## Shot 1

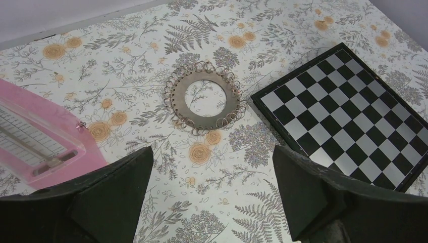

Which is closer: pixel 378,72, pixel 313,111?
pixel 313,111

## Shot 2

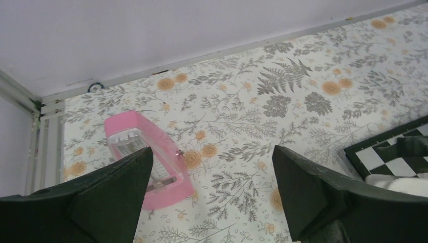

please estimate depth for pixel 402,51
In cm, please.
55.0

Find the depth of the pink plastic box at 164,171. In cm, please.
31.7

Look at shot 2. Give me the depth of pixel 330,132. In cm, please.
44.3

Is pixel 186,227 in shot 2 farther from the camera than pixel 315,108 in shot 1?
No

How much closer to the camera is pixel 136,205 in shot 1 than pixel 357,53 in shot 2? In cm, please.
43.0

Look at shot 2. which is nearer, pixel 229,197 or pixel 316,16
pixel 229,197

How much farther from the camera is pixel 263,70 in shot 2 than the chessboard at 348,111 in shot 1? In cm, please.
7.5

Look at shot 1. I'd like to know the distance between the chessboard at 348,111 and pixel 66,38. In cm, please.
61.3

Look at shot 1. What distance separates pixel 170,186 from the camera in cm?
36.2

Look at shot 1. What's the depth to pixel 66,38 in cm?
44.7

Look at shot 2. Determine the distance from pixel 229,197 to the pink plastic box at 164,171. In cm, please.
13.6

